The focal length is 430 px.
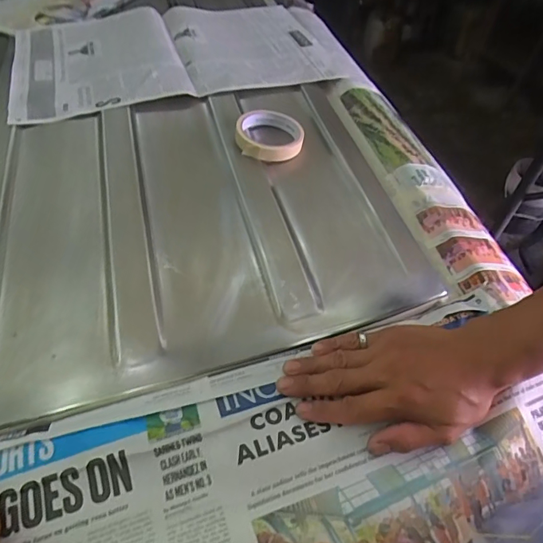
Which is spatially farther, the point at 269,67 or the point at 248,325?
the point at 269,67

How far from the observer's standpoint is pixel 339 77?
2.352 feet

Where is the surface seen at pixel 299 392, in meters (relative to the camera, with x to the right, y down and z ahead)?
(0.024, 0.102, 0.364)

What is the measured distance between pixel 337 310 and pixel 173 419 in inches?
7.29

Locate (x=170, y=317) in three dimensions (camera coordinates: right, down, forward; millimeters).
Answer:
(-99, 45, 419)

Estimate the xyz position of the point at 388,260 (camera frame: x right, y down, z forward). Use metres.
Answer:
(0.131, -0.012, 0.482)

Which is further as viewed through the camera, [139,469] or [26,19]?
[26,19]

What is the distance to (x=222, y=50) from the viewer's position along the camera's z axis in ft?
2.392

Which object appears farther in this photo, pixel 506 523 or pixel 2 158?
pixel 2 158

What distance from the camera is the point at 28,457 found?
33.0 cm

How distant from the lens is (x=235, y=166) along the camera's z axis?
0.558m

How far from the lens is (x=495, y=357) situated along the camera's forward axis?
353 mm

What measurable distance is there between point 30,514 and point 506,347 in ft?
1.280

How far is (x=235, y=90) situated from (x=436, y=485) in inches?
23.14

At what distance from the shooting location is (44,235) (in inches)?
18.64

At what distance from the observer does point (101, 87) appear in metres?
0.652

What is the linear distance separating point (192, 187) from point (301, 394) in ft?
0.955

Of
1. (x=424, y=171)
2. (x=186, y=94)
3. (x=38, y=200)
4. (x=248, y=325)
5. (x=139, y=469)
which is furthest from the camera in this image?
(x=186, y=94)

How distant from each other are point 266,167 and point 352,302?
226 mm

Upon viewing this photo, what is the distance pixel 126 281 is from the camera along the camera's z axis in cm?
43.1

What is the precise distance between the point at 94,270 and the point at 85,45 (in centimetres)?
50.4

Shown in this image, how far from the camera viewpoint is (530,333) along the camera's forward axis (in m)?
0.351

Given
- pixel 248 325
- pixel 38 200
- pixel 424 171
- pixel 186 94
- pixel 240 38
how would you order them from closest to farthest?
pixel 248 325
pixel 38 200
pixel 424 171
pixel 186 94
pixel 240 38
